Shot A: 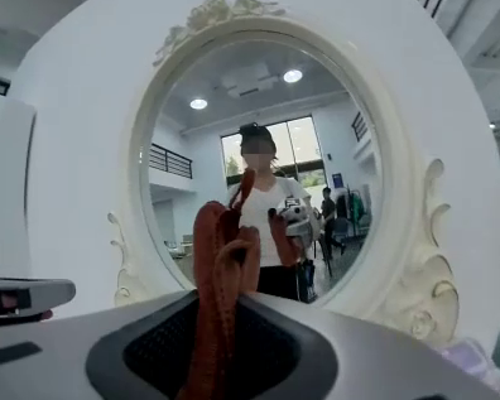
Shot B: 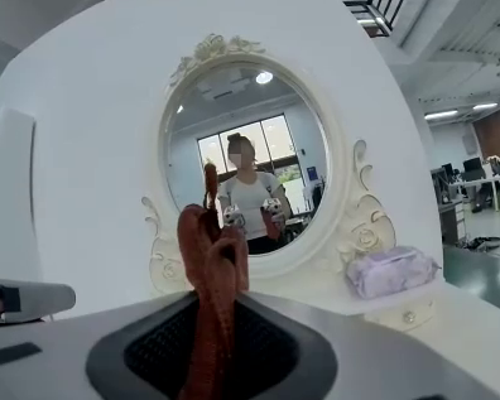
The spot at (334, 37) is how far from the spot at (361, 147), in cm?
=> The distance from the spot at (361, 147) to the spot at (334, 37) is 36.6 cm.
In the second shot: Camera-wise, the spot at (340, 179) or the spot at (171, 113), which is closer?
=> Of the spot at (340, 179) and the spot at (171, 113), the one in front from the camera's view is the spot at (340, 179).
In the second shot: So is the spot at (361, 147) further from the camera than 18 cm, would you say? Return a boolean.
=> true
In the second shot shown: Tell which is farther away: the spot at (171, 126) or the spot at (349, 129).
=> Seen from the camera, of the spot at (171, 126) and the spot at (349, 129) the further one is the spot at (171, 126).
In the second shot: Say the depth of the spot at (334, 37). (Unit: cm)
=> The spot at (334, 37) lies at roughly 46.0 cm from the camera.
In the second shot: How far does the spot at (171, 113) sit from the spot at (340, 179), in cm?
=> A string stretched from the spot at (340, 179) to the spot at (171, 113) would measure 50.2 cm.
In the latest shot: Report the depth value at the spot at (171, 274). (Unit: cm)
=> The spot at (171, 274) sits 47.2 cm from the camera.
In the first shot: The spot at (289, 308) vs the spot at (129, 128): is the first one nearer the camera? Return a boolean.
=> true
